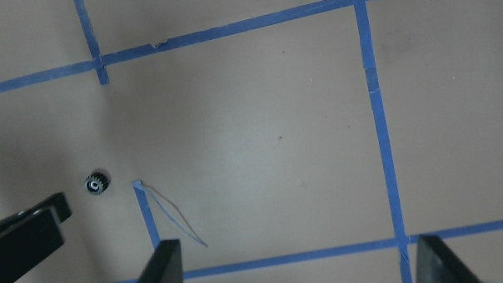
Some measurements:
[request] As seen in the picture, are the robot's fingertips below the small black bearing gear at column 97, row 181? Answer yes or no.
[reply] yes
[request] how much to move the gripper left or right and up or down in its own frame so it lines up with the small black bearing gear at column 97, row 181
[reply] 18.6 cm left, 4.4 cm down
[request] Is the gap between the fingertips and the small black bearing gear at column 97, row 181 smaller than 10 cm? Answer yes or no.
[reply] no
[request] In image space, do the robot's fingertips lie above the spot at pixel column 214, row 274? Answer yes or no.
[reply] yes
